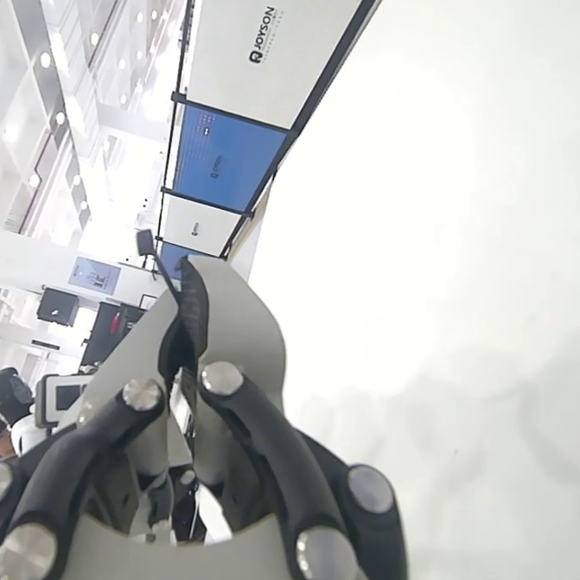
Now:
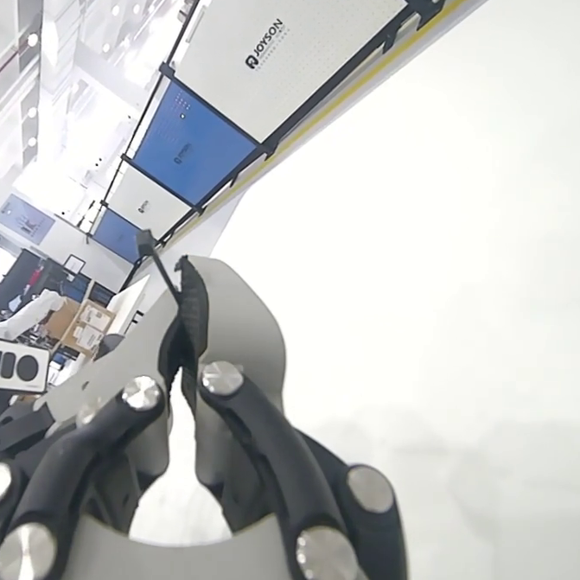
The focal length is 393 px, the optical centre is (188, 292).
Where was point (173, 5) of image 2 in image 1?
[171, 37]
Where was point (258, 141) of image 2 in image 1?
[286, 128]
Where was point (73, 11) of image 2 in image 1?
[86, 80]
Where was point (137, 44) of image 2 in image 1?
[148, 85]
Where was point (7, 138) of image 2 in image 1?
[62, 210]
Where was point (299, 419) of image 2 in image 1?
[357, 377]
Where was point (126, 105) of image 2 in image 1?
[155, 143]
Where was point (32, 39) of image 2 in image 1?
[60, 117]
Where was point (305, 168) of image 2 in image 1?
[317, 133]
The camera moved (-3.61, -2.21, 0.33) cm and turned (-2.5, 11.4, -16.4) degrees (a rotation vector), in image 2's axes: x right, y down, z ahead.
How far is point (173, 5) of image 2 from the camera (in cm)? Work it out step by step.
Same point in image 1: (171, 37)
Lens distortion: small
Without the rotation = (171, 37) rotated by (2.5, -11.4, 16.4) degrees = (170, 4)
Shift in x = 170 - 173 = -3 px, too small to triangulate
Depth ≈ 655.2 cm
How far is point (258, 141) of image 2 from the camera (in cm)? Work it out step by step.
Same point in image 1: (286, 128)
Lens distortion: small
Without the rotation = (286, 128) rotated by (2.5, -11.4, 16.4) degrees = (251, 138)
Shift in x = 251 - 258 = -7 px, too small to triangulate
Depth ≈ 311.7 cm
